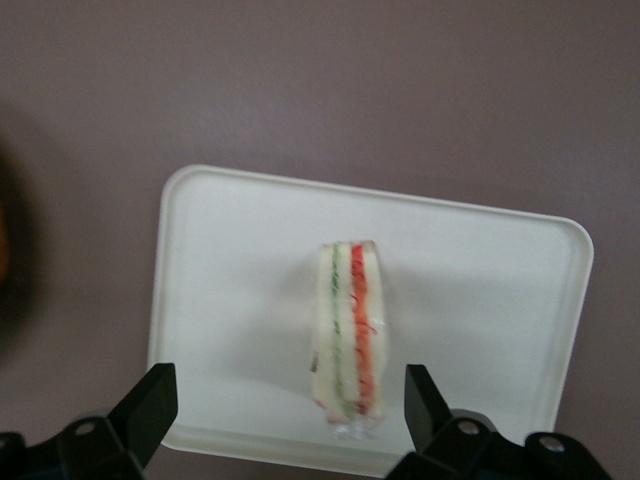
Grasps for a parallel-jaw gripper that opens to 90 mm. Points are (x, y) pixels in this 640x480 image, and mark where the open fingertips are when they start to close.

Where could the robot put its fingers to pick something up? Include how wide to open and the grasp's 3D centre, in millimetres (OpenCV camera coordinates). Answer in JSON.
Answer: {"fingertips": [[299, 360], [398, 363]], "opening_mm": 76, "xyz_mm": [20, 89, 296]}

